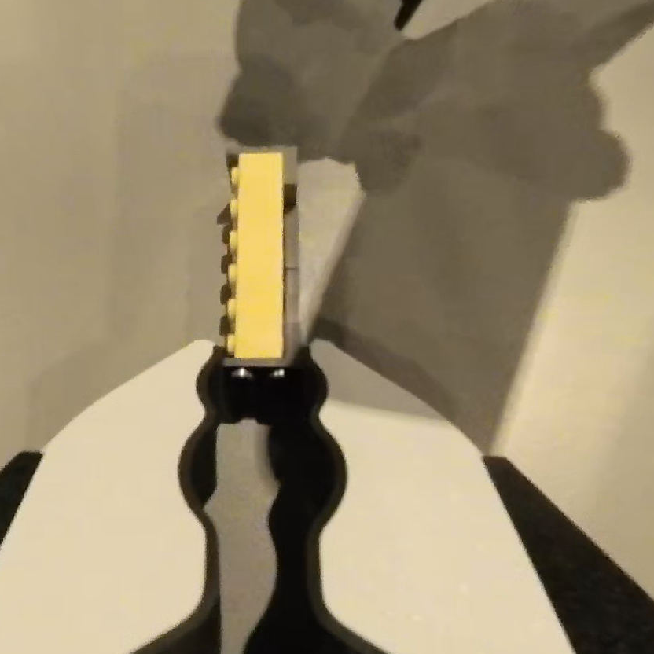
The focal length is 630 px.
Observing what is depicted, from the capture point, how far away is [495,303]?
15.6cm

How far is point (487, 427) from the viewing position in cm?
14.4

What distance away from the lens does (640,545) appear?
13.6cm

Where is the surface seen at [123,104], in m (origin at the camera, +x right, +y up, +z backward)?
(-0.056, 0.059, -0.173)

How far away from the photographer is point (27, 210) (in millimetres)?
160

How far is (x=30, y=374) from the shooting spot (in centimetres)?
14.3

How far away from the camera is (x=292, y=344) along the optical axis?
131 mm

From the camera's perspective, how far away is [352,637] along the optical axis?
0.066 metres

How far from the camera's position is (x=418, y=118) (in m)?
0.175

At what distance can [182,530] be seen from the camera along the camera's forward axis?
78 mm
